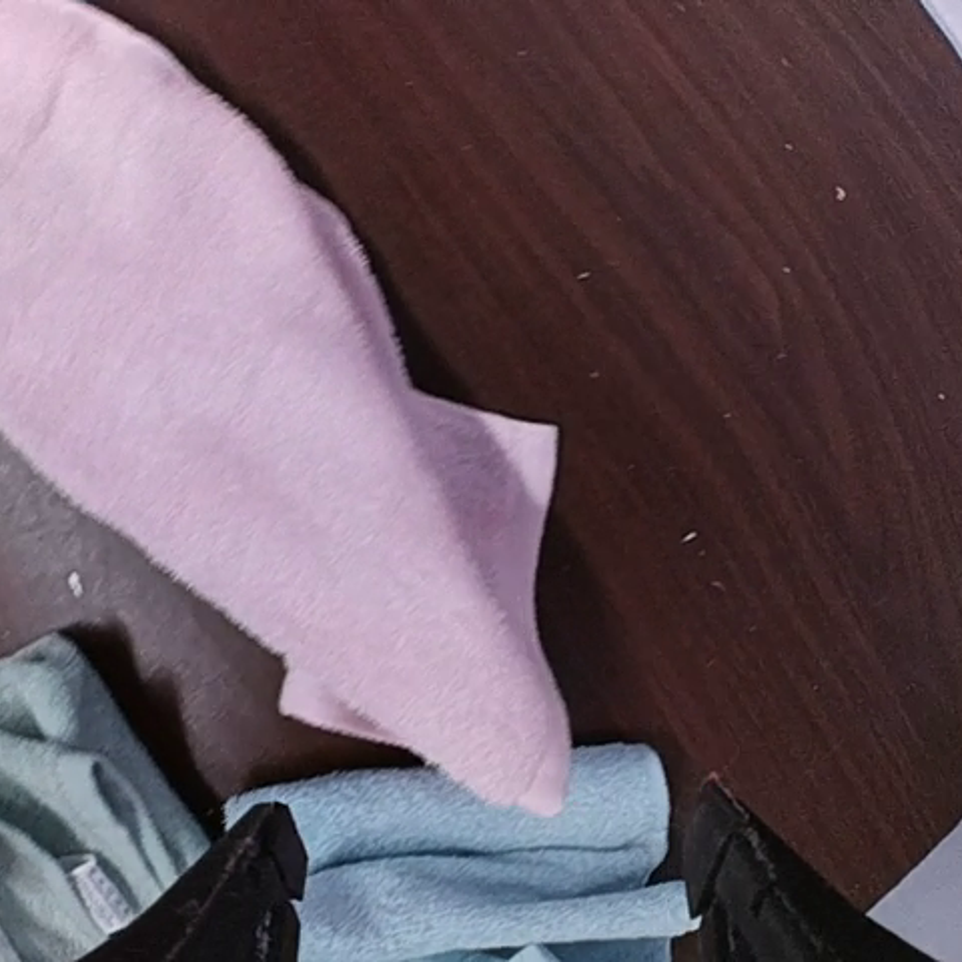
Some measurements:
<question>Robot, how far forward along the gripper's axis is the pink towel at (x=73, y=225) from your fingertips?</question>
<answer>Something like 15.8 cm.</answer>
